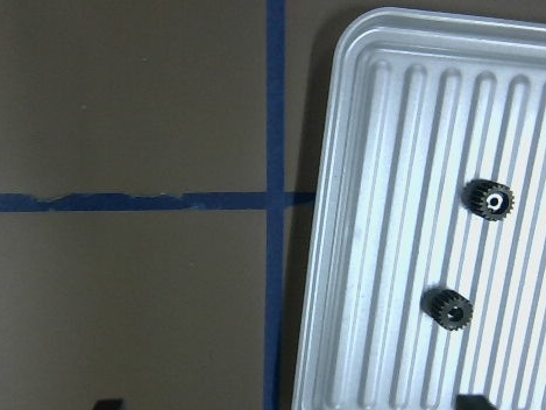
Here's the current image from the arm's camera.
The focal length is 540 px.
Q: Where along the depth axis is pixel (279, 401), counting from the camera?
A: 33.3 cm
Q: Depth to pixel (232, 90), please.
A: 29.5 cm
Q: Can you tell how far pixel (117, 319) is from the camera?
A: 31.0 cm
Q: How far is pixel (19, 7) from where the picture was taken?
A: 27.3 cm
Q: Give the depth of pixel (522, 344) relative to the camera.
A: 34.7 cm
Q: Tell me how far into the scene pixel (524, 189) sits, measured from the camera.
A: 32.8 cm
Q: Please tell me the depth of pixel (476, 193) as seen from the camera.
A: 32.0 cm
